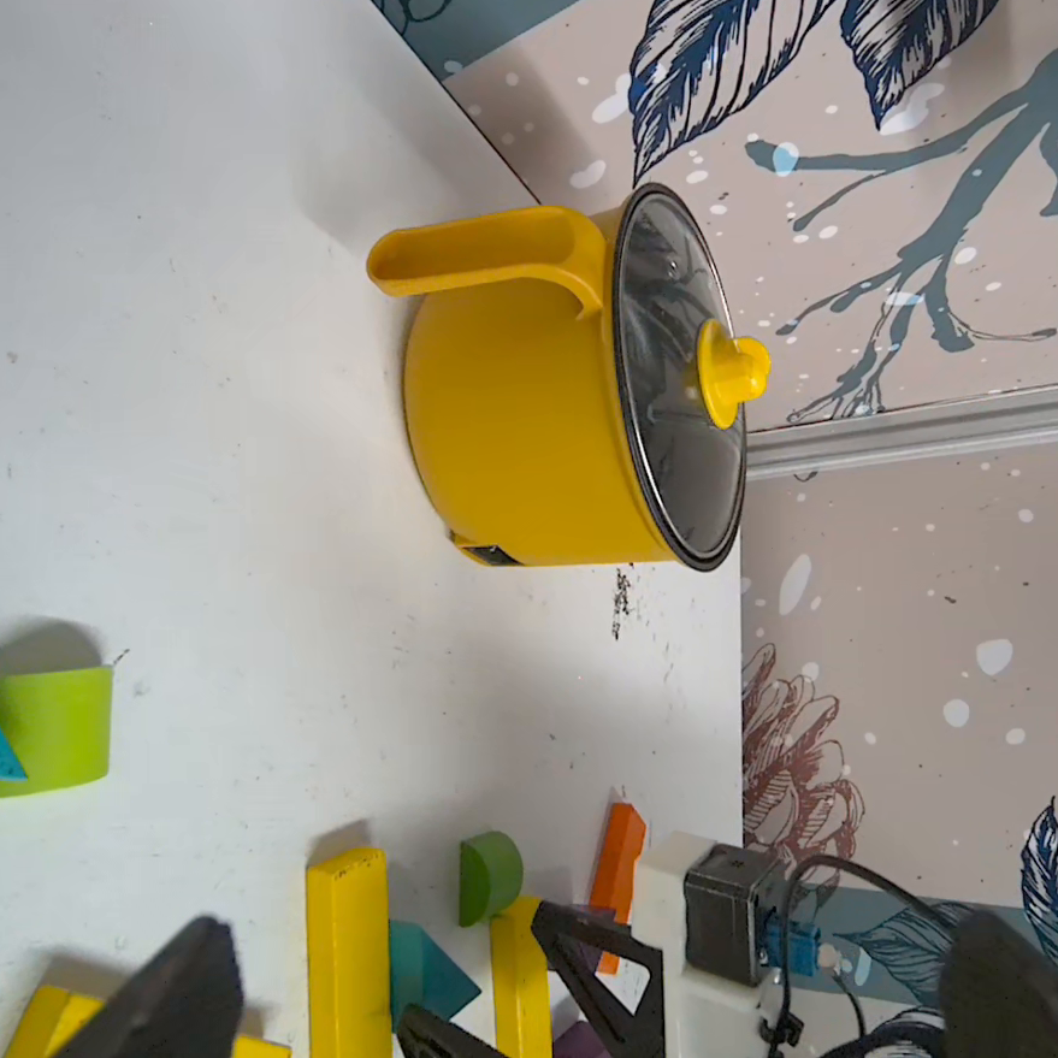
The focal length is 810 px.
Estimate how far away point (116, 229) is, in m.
0.270
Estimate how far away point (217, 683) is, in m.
0.285
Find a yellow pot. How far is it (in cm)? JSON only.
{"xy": [581, 376], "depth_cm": 33.1}
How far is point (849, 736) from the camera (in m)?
0.811
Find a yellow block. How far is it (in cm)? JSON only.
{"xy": [348, 928], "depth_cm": 30.9}
